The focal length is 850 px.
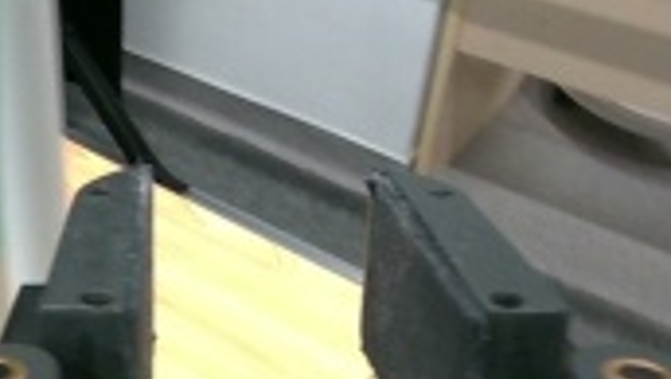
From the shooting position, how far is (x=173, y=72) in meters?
1.90

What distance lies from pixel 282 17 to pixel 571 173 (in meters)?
0.69

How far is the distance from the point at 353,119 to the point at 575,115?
2.033 feet

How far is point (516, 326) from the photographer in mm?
76

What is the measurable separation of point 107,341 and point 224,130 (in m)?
1.82

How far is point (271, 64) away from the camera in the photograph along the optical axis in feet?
5.76

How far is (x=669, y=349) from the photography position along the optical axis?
1488 millimetres

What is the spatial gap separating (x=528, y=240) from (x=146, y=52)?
3.031 feet

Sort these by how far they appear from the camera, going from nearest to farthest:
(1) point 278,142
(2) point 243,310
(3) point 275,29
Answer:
1. (2) point 243,310
2. (3) point 275,29
3. (1) point 278,142

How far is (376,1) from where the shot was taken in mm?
1573

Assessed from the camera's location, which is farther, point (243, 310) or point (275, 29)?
point (275, 29)

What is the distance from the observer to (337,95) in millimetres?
1713

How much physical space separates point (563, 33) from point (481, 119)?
19.21 inches

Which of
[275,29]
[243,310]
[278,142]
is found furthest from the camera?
[278,142]

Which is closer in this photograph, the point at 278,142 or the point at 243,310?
the point at 243,310

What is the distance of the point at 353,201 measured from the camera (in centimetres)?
172.4

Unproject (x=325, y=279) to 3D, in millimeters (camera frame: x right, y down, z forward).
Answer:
(-9, 65, 625)

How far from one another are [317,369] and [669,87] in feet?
3.46

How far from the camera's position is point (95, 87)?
4.930 ft

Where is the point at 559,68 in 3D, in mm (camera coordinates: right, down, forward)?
(365, -203, 1499)

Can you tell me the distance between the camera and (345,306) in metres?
0.60

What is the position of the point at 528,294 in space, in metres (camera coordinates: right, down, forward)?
(0.017, 0.009, 0.079)
